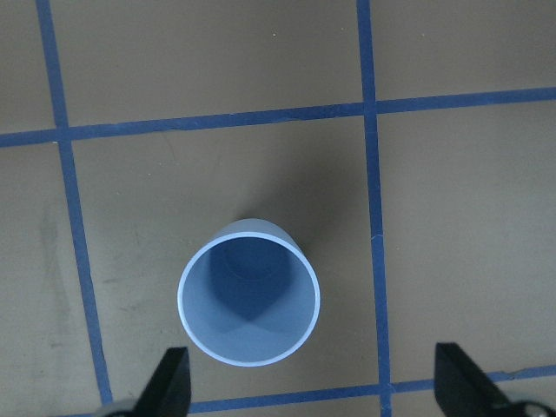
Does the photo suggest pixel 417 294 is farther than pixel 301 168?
Yes

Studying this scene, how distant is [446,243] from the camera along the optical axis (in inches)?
13.03

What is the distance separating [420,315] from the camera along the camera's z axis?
0.340 meters

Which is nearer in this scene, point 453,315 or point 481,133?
point 481,133

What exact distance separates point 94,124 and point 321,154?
6.88 inches

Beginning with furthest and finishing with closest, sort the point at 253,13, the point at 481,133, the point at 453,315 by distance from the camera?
the point at 453,315
the point at 481,133
the point at 253,13

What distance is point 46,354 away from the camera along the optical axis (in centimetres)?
33.3

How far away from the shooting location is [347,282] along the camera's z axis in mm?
334

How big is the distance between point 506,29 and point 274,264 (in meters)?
0.254

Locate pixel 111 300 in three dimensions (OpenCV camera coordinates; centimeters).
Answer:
(-13.7, 7.4, 32.8)

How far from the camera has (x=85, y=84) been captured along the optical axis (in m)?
0.301

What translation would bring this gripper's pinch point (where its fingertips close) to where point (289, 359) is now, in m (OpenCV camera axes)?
(-0.003, 0.070, 0.182)

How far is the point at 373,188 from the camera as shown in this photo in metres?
0.322

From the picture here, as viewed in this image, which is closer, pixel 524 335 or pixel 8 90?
pixel 8 90

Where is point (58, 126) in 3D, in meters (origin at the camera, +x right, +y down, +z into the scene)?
(-0.167, -0.062, 0.305)

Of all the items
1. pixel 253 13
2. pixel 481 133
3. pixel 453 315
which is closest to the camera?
pixel 253 13

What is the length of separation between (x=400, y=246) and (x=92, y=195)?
24.8 cm

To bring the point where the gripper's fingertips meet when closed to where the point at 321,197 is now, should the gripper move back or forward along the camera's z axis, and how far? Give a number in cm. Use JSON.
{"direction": "forward", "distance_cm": 16.1}

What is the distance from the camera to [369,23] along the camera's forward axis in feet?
0.989

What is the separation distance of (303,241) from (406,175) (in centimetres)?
9.7

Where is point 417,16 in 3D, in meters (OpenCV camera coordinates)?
(0.103, -0.144, 0.302)

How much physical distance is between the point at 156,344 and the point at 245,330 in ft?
0.373

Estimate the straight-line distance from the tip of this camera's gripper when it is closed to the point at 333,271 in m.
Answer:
0.174

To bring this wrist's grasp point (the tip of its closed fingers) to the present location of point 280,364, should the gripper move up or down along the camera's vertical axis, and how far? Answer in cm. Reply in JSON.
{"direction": "down", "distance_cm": 7.5}

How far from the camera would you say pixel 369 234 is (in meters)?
0.328

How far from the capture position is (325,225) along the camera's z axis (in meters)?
0.325

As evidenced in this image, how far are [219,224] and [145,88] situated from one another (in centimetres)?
11.7
